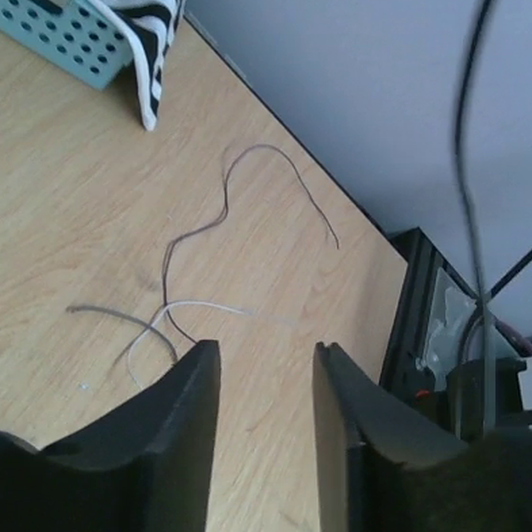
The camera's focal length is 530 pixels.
side shift to align with the black-and-white striped cloth near (144, 2) (meters; count right as positive) = -0.091
TCP to the black-and-white striped cloth near (144, 2) along tool axis (meters) = 0.375
the light blue basket near (68, 35) separation from fingertips (meters) = 0.381
